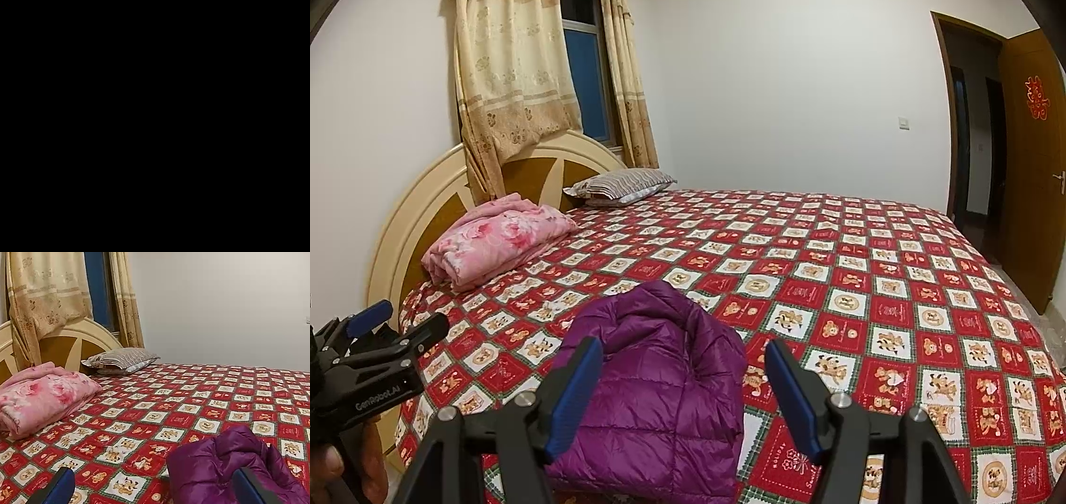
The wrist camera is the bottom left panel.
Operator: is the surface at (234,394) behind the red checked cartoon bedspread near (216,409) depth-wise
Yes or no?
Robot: Yes.
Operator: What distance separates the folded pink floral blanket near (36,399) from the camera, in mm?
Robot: 675mm.
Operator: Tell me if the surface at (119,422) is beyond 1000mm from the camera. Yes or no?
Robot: No.
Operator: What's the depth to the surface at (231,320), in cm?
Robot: 211.8cm.
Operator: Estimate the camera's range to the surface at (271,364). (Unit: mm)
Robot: 2052mm.
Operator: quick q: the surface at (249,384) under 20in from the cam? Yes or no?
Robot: No.
